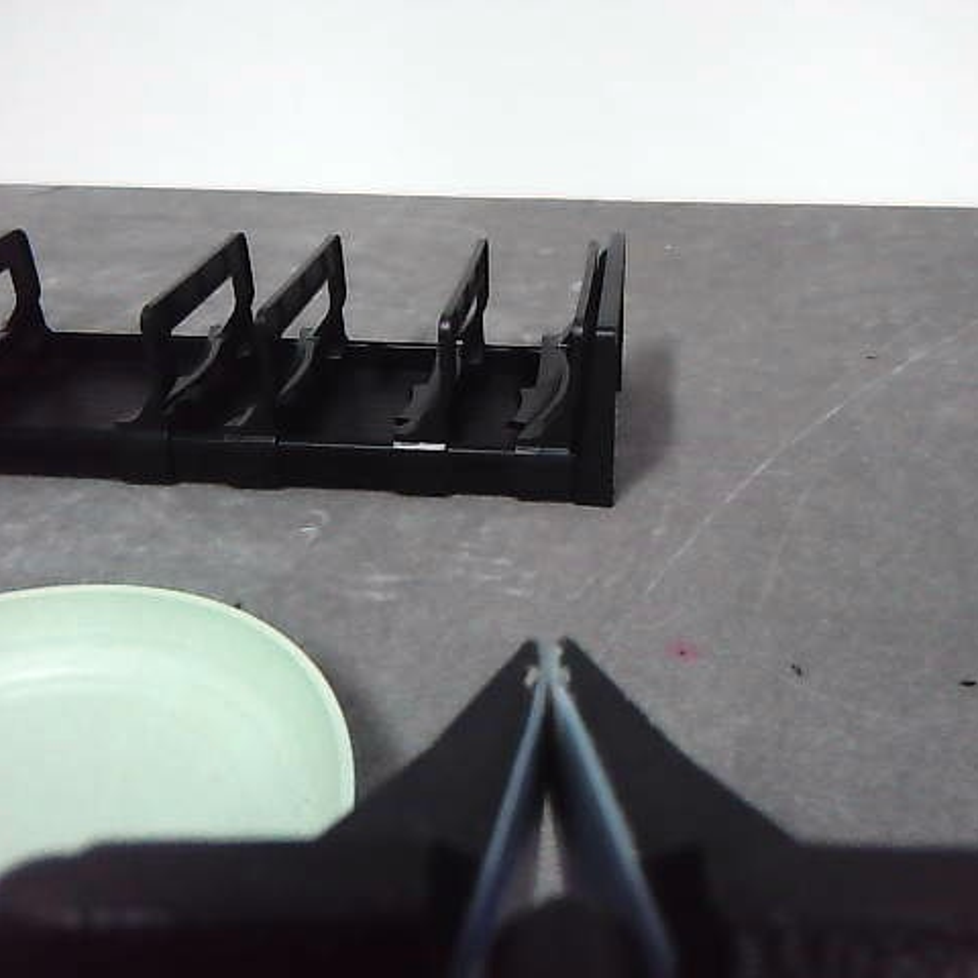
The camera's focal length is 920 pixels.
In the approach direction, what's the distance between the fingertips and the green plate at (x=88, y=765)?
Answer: 4.2 inches
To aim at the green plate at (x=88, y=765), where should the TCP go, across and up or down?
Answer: 5.3 inches to the left, 4.0 inches down
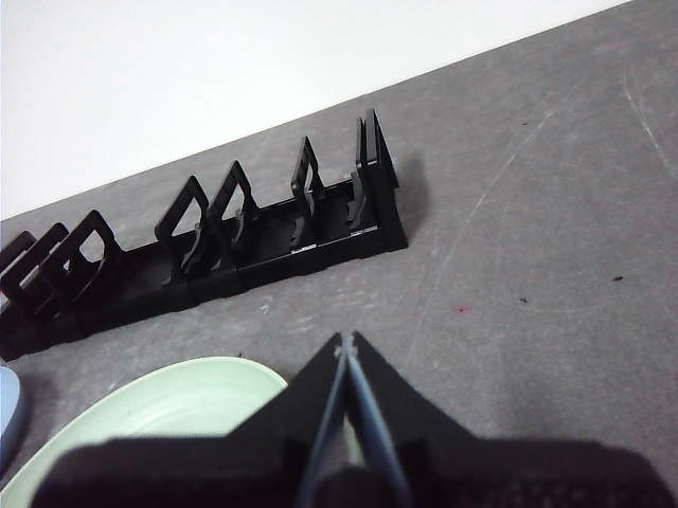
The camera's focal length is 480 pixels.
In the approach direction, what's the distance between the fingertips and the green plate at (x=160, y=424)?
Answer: 5.2 inches
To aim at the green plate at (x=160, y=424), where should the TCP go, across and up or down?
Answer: 4.7 inches to the left, 5.6 inches down
